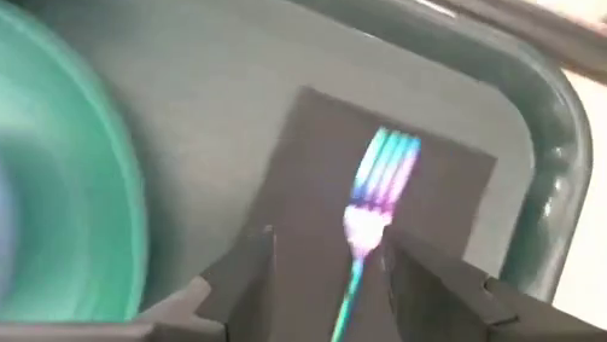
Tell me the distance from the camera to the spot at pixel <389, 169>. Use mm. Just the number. 218
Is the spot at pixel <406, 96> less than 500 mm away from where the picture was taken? yes
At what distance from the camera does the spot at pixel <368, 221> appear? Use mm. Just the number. 213
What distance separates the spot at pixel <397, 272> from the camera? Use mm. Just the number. 93
